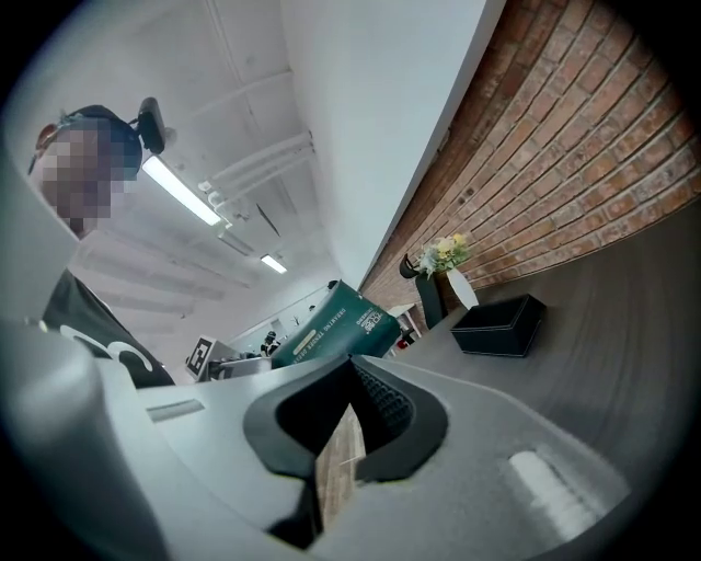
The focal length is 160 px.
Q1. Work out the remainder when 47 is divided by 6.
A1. 5

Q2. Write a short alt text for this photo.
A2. Wide-angle view past a gripper's jaws, showing a dark tabletop with a flower arrangement, a green package and a person wearing headgear.

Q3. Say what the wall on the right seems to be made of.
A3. It seems to be made of reddish-brown bricks with pale mortar.

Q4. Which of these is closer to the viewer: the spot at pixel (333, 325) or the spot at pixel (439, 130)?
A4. The spot at pixel (333, 325)

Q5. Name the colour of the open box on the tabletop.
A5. Black

